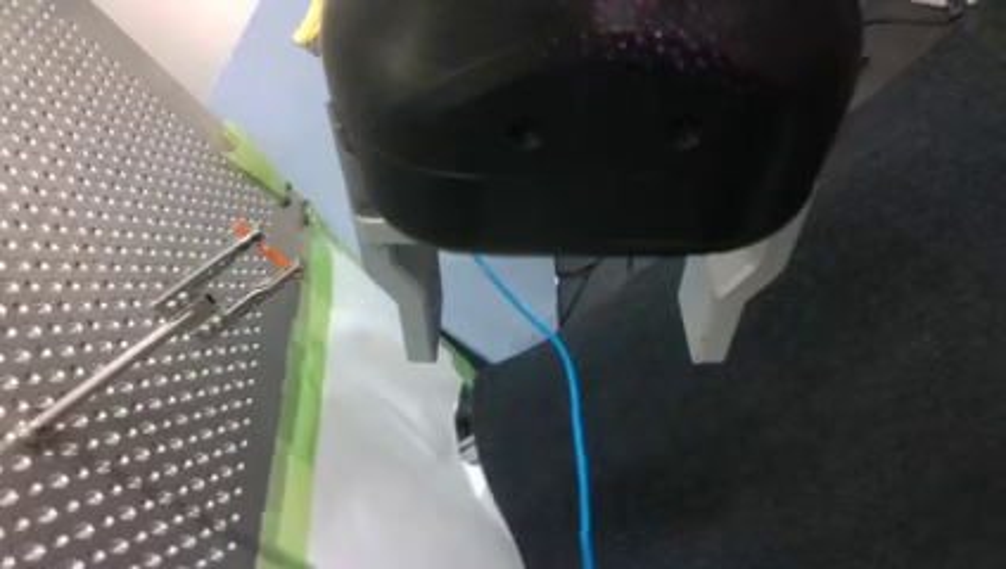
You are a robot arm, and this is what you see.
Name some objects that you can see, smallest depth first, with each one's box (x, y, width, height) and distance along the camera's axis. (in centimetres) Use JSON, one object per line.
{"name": "metal rod", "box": [152, 230, 111, 88], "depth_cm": 32.4}
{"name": "metal rod", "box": [197, 261, 107, 80], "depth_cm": 33.1}
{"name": "metal rod", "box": [0, 294, 216, 161], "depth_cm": 33.4}
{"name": "green tape", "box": [259, 225, 76, 344], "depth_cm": 48.1}
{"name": "perforated metal board", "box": [0, 0, 299, 569], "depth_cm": 53.2}
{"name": "green tape", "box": [223, 121, 66, 81], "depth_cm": 73.0}

